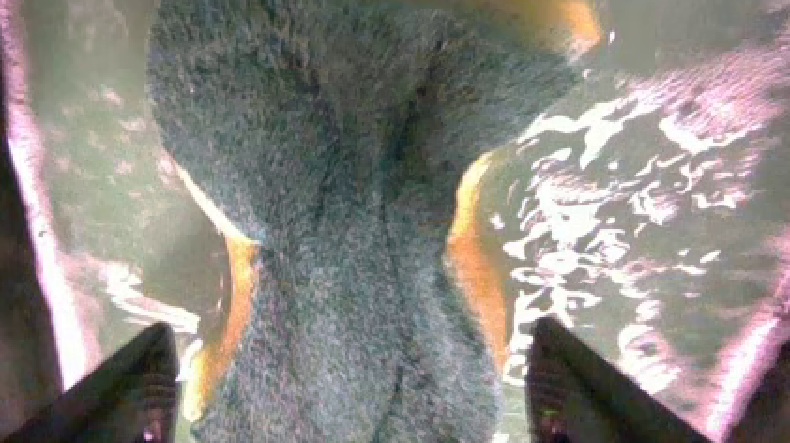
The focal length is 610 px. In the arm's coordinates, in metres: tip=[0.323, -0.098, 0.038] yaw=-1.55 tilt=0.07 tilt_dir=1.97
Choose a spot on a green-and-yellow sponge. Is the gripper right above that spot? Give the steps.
Green-and-yellow sponge: pixel (336, 175)
Going straight down, the gripper lands at: (355, 341)
Gap right in the picture ≈ -0.003 m
Gap up in the picture ≈ 0.027 m
Picture right, in the arm's axes = (cos(yaw), sin(yaw)) = (cos(-1.55), sin(-1.55)) = (0.021, -1.000)
Picture up, in the arm's axes = (-sin(yaw), cos(yaw)) = (1.000, 0.021)
Move = gap right * picture right + gap up * picture up = -0.003 * (0.021, -1.000) + 0.027 * (1.000, 0.021) = (0.027, 0.004) m
Goal = tip + move = (0.323, -0.098) + (0.027, 0.004) = (0.350, -0.094) m
Distance to move = sqrt(0.027^2 + 0.004^2) = 0.027 m
Lined up (within 0.02 m)? 0.027 >= 0.02, so no
